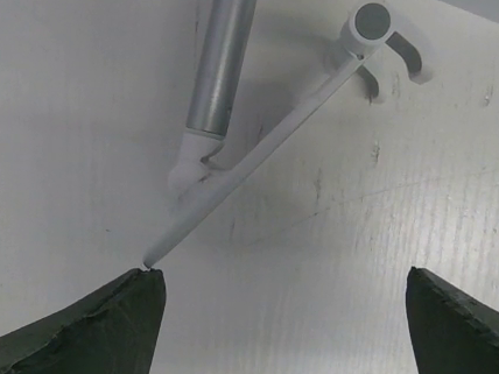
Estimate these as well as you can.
the white folding stand at (225, 46) depth (from camera) (cm): 15.0
the white folding stand at (225, 46) sideways correction (cm; use signs: + is right): -1.7
